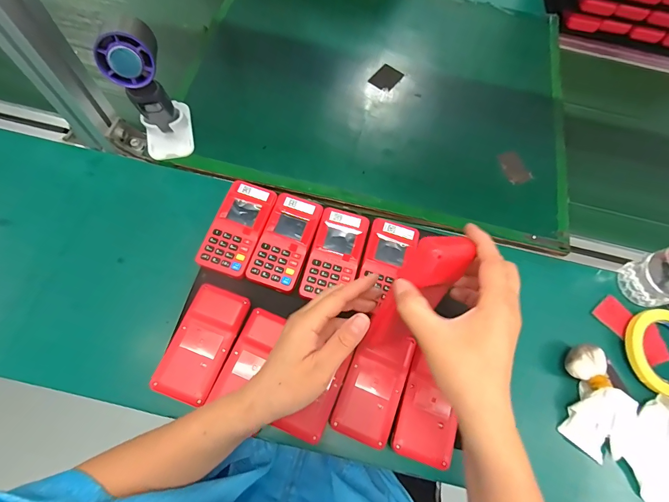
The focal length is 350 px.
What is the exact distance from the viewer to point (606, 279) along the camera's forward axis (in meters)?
0.473

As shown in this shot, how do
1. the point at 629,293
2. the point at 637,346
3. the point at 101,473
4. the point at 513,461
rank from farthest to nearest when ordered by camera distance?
the point at 629,293 > the point at 637,346 > the point at 101,473 > the point at 513,461

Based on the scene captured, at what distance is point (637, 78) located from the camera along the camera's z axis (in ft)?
3.878

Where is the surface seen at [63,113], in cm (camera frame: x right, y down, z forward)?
(-35.4, -17.9, 45.0)

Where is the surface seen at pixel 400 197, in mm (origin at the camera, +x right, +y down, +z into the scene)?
(93, -75, 482)

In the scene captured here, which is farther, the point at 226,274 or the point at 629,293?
the point at 629,293

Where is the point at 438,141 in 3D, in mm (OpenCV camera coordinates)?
(155, -163, 513)

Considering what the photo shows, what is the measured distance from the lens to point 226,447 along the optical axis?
0.289 meters

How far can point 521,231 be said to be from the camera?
474 mm

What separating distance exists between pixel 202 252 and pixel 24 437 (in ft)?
3.668

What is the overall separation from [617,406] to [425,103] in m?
0.476

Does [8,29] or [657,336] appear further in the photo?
[657,336]

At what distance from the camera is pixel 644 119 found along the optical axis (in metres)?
1.214

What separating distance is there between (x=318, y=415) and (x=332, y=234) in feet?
0.677

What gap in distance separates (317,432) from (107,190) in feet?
1.329

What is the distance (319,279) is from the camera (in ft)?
1.355

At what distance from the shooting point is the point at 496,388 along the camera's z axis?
0.242 m

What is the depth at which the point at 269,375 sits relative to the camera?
0.921ft

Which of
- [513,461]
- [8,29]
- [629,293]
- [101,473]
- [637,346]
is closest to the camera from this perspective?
[513,461]

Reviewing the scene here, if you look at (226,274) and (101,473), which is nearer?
(101,473)

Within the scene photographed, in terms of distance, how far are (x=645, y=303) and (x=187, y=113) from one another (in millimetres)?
684

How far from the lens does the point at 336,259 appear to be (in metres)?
0.422

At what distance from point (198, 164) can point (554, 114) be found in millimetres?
562
